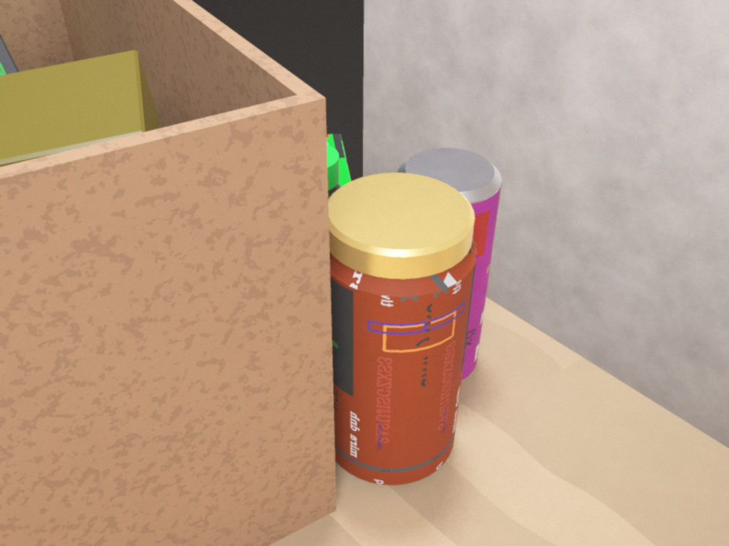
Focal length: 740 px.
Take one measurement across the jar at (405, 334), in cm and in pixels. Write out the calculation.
Real size ~ 15.6 cm
Edges: (401, 173), (409, 483)
Size in pixels = sqrt((409 - 401)**2 + (483 - 173)**2) = 310 px
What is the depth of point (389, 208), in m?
0.316
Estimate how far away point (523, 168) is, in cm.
86.3
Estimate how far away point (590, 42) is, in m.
0.731
